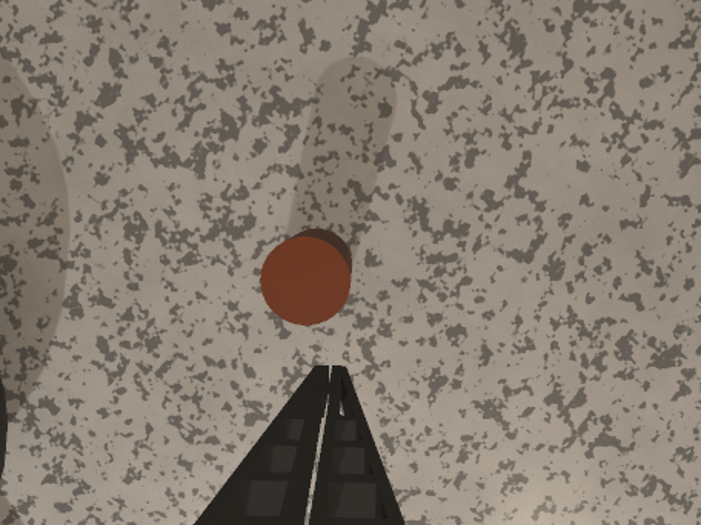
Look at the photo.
Between the cylinder at [308, 277] and point [446, 307], the one that lies farther from the camera is point [446, 307].
The picture puts point [426, 19] at a depth of 0.19 m.
Weighing point [232, 138] against point [71, 498] for camera distance, the nearer is point [232, 138].
The nearer to the camera, of point [345, 62] and point [103, 465], is point [345, 62].
From the look of it, point [669, 366] is 0.21 m from the camera.
A straight line from point [669, 366] to the cylinder at [308, 277] would be 0.19 m long.
